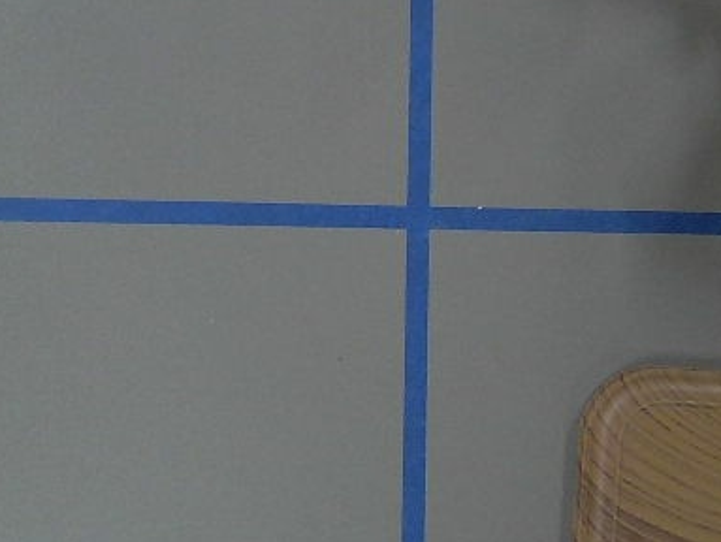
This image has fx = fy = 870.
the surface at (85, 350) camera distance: 38.0cm
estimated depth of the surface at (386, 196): 38.0cm
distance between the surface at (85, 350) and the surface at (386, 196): 14.5cm
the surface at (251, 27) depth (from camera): 38.1cm
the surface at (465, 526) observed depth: 37.8cm
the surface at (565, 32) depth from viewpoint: 38.0cm
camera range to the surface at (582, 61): 37.9cm
